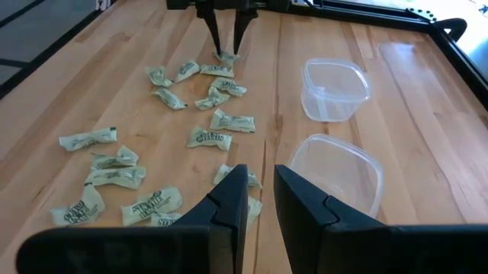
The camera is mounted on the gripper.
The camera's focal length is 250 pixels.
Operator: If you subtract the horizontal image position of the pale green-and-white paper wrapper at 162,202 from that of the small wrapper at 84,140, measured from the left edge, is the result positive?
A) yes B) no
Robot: B) no
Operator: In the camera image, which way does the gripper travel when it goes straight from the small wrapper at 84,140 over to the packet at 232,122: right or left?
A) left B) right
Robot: B) right
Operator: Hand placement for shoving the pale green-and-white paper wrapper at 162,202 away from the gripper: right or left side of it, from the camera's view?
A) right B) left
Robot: A) right
